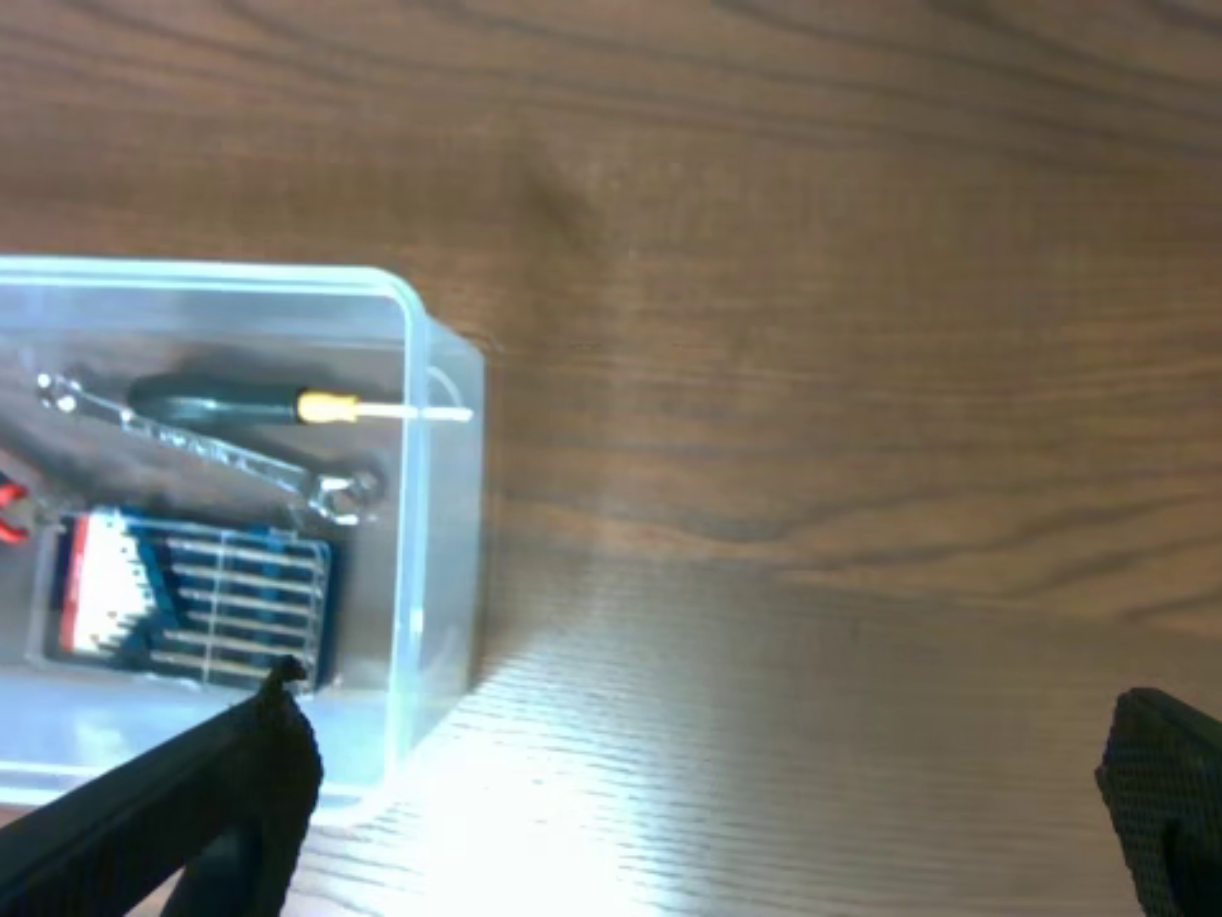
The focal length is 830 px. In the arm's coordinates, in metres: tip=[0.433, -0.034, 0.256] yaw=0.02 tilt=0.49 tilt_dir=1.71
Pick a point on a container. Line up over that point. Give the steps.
Container: pixel (16, 724)
Spot straight below the gripper: (746, 571)
Gap right in the picture ≈ -0.325 m
Gap up in the picture ≈ -0.071 m
Picture right, in the arm's axes = (cos(yaw), sin(yaw)) = (cos(0.02), sin(0.02)) = (1.000, 0.020)
Picture up, in the arm's axes = (-sin(yaw), cos(yaw)) = (-0.020, 1.000)
Move = gap right × picture right + gap up × picture up = -0.325 × (1.000, 0.020) + (-0.071) × (-0.020, 1.000) = (-0.324, -0.077) m
Target = tip + move = (0.433, -0.034) + (-0.324, -0.077) = (0.109, -0.111) m
Length of the move = √((-0.324)² + (-0.077)²) = 0.333 m
Already lined up (within 0.02 m)? 0.333 ≥ 0.02, so no
